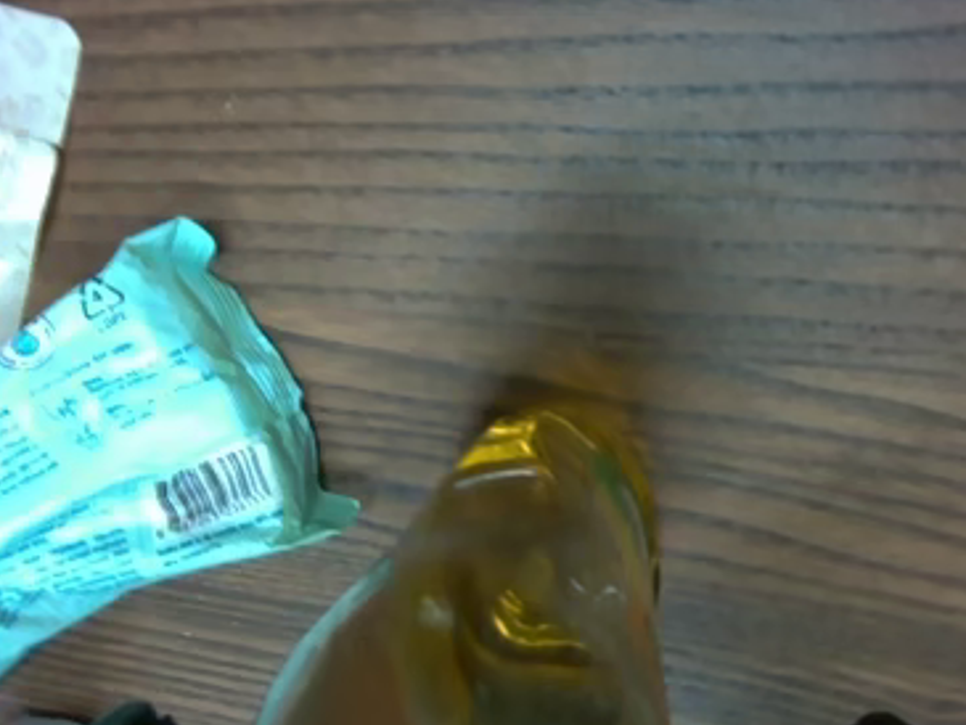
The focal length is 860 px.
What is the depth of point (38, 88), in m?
0.194
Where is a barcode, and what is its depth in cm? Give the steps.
Location: (215, 490)
Endpoints: (163, 507), (263, 471)
Size in the image = √((263 − 163)² + (507 − 471)²) = 106 px
Actual size ≈ 2.3 cm
Distance from the camera = focal length × actual size ÷ size in the image = 860 × 2.3 ÷ 106 = 18.7 cm
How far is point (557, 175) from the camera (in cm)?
18.8
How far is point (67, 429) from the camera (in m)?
0.181
